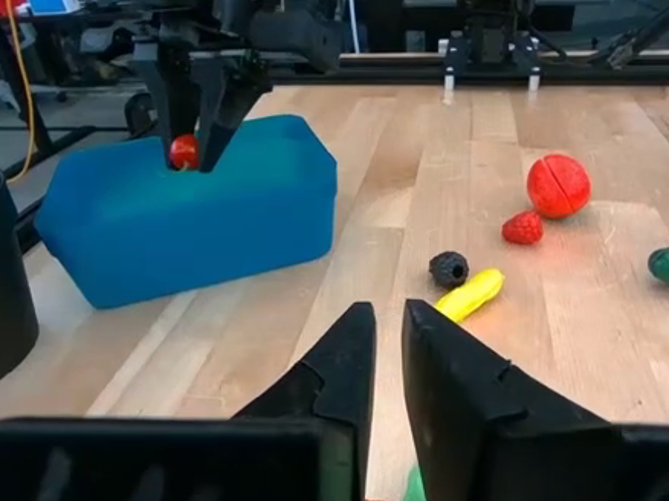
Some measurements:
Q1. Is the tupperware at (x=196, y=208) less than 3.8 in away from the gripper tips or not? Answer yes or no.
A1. No.

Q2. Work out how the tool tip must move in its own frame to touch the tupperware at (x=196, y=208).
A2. Left by 4.0 in, down by 1.2 in, forward by 7.6 in.

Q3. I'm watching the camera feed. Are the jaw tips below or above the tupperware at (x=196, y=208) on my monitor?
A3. Below.

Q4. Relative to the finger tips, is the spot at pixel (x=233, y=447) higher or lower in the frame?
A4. Lower.

